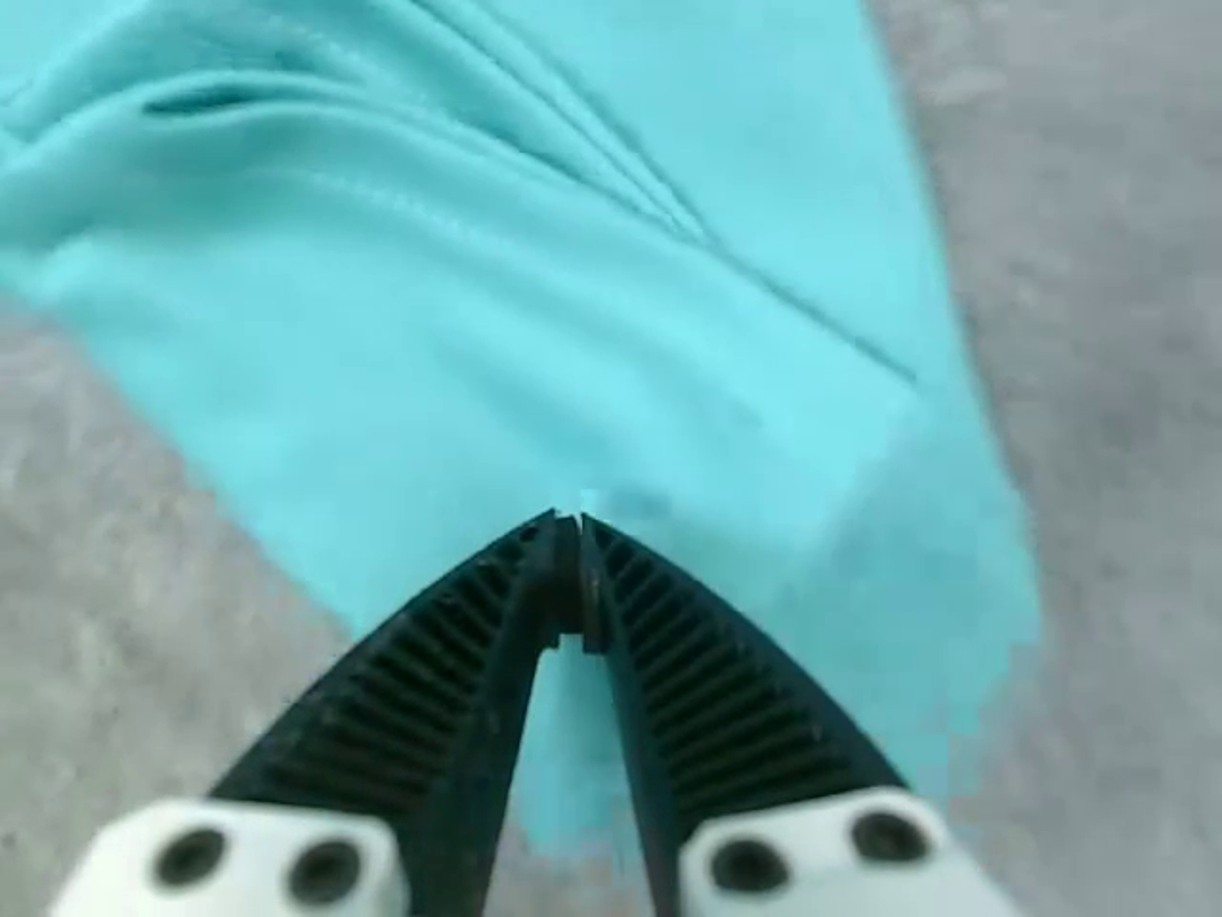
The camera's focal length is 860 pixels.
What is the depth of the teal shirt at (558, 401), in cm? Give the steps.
Physical span ≈ 14.5 cm
Edges: (134, 401), (980, 401)
Apparent span = 980 - 134 = 846 px
Depth = focal length · physical span / apparent span = 860 · 14.5 / 846 = 14.7 cm
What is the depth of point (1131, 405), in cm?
15.6
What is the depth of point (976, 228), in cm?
14.0
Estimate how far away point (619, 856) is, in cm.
20.0
